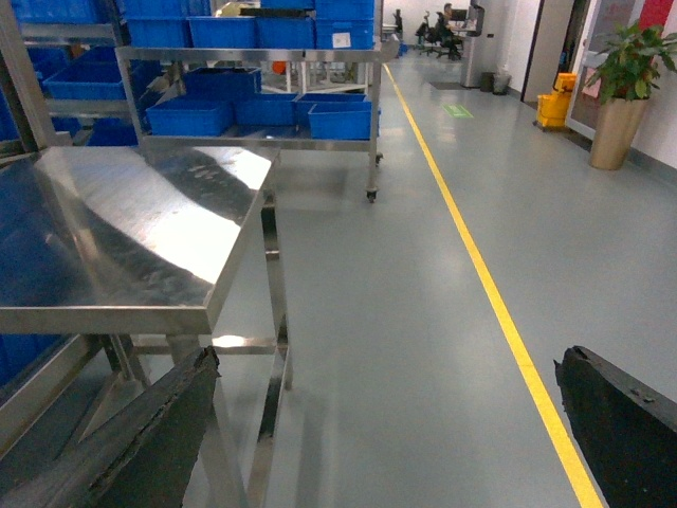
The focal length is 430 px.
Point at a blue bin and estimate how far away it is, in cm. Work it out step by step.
Pixel: (238, 34)
Edge pixels: (191, 32), (255, 32)
Apparent size = 255 − 191 = 64 px
Physical size ≈ 34.9 cm
Distance from the camera = focal length × physical size / apparent size = 430 × 34.9 / 64 = 234.5 cm
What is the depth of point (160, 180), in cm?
81.8
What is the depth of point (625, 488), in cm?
8.0
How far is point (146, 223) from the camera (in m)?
0.650
